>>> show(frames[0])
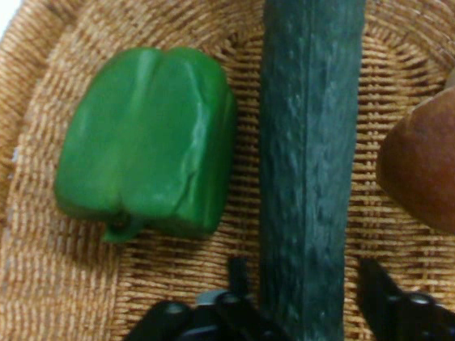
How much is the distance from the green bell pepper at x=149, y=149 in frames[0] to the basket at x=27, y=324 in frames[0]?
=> roughly 10.7 cm
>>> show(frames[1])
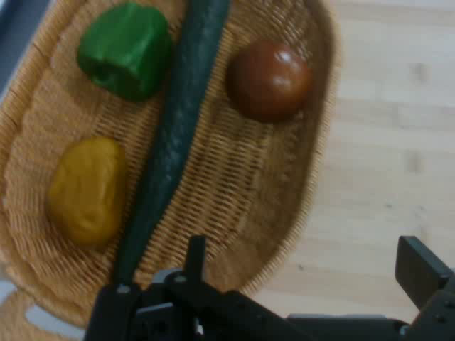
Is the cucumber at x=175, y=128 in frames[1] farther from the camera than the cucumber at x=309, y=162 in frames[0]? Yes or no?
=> yes
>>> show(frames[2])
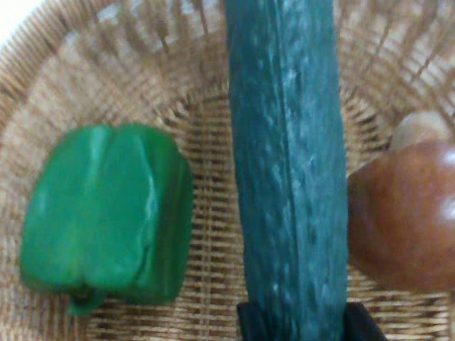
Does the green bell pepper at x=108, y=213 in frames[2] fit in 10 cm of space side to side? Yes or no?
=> yes
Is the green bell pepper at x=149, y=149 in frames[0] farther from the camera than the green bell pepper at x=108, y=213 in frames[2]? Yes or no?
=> no
